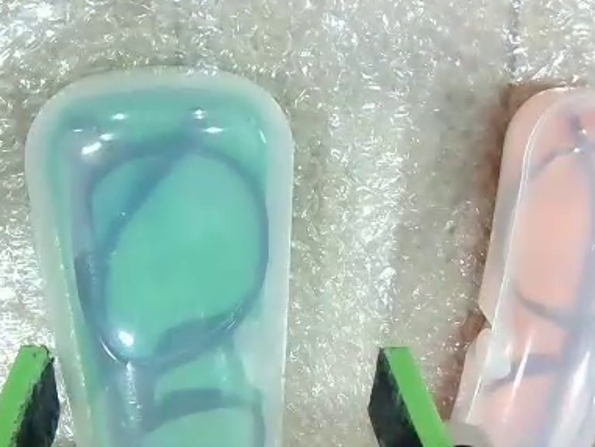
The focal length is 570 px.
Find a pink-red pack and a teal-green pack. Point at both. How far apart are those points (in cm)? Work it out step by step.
Pink-red pack: at (575, 268), depth ~ 14.6 cm
Teal-green pack: at (166, 308), depth ~ 14.5 cm
Gap in the image plane ~ 12.0 cm
Depth gap = 14.6 - 14.5 = 0.1 cm
Distance = sqrt(gap in the image plane**2 + depth gap**2) = sqrt(12.0**2 + 0.1**2) = 12.0 cm
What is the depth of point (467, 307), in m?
0.174
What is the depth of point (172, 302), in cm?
14.5
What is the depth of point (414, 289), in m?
0.170
